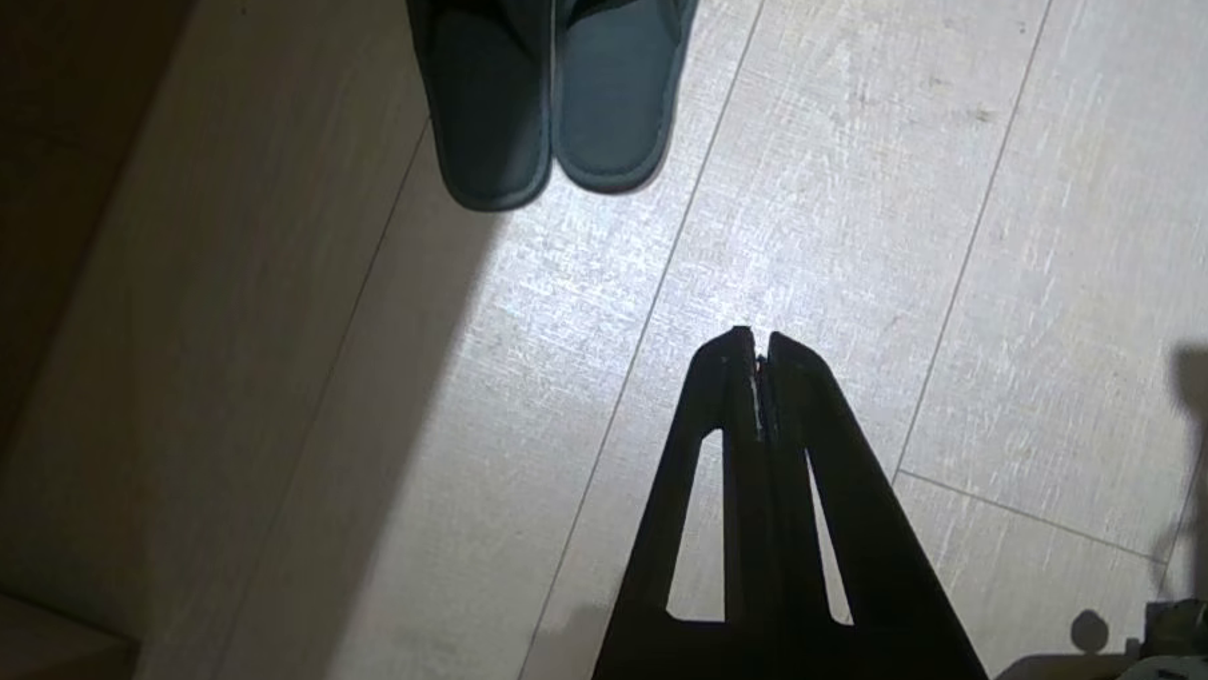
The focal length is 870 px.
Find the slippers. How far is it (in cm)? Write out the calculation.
Position in the image: (551, 55)
Edges: (417, 60), (684, 60)
Size in pixels = 684 - 417 = 267 px
Actual size: about 18.7 cm
Distance from the camera = focal length * actual size / size in pixels = 870 * 18.7 / 267 = 60.9 cm
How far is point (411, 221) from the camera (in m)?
0.610
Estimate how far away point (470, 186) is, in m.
0.605
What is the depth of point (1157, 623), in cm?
56.8
